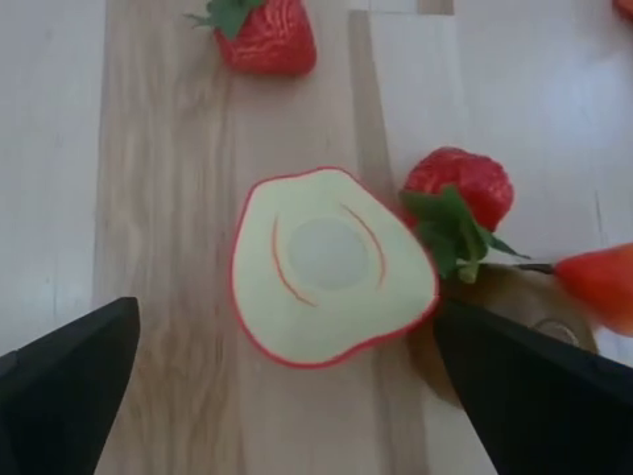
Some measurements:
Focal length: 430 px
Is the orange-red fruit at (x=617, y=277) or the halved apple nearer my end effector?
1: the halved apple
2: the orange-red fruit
1
